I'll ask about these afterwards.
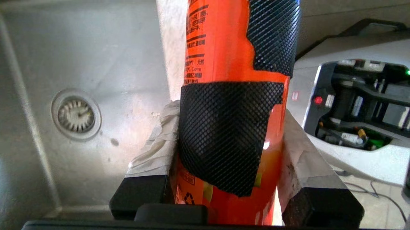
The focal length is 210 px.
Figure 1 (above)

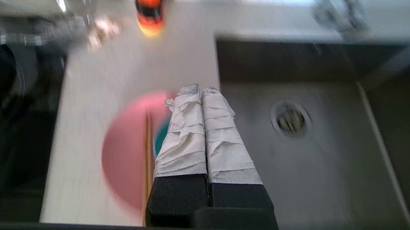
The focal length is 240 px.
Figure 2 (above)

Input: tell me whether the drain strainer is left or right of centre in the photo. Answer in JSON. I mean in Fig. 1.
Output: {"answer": "left"}
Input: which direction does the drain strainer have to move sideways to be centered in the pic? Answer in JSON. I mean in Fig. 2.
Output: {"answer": "left"}
